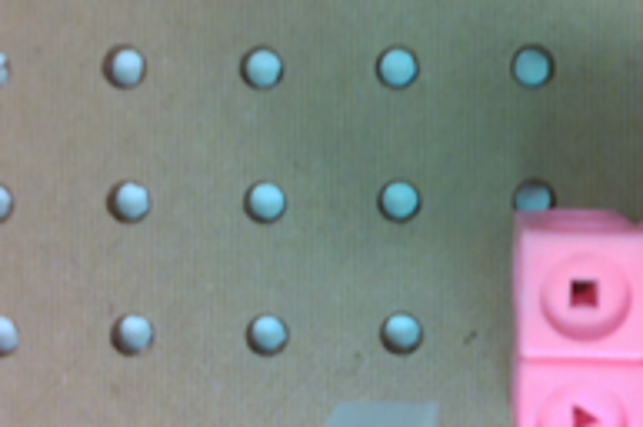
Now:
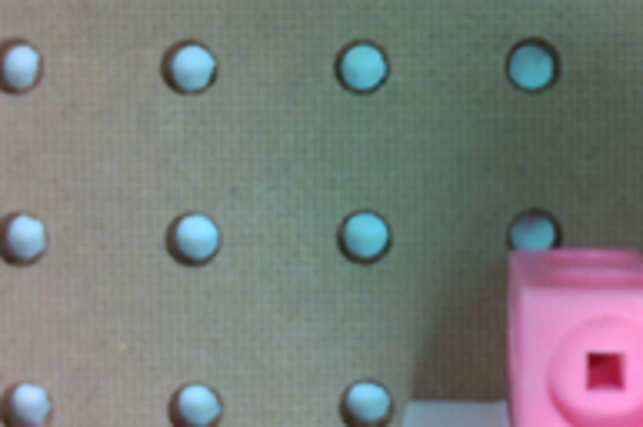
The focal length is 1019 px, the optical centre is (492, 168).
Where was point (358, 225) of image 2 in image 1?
[394, 192]
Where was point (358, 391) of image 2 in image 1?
[394, 321]
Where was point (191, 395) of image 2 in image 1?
[263, 324]
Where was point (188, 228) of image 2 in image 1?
[260, 193]
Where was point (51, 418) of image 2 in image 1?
[153, 344]
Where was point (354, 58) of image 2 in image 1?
[391, 60]
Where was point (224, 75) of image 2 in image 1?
[289, 74]
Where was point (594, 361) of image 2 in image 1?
[576, 288]
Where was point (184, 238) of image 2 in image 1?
[257, 201]
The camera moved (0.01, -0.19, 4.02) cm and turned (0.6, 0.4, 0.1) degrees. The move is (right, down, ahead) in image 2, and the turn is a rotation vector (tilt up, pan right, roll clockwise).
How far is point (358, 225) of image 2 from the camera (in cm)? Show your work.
Same point in image 1: (394, 192)
Lens distortion: small
With the camera's turn undone = (394, 192) rotated by (-0.6, -0.4, -0.1) degrees = (387, 203)
Shift in x = 387 - 358 = 29 px
Pixels from centre = 387 - 492 = -105 px
Depth = (focal length × move right - pixels from centre × move ahead) / shift = (1019 × 0.01 - (-105) × 4.02) / 29 = (10.19 - (-422.1)) / 29 = 432.29 / 29 = 14.9 cm
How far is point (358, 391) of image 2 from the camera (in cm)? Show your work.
Same point in image 1: (394, 321)
Lens distortion: small
With the camera's turn undone = (394, 321) rotated by (-0.6, -0.4, -0.1) degrees = (387, 332)
Shift in y = 332 - 391 = -59 px
Pixels from centre = 332 - 168 = 164 px
Depth = (focal length × move down - pixels from centre × move ahead) / shift = (1019 × (-0.19) - 164 × 4.02) / (-59) = (-193.61 - 659.28) / (-59) = -852.89 / (-59) = 14.5 cm
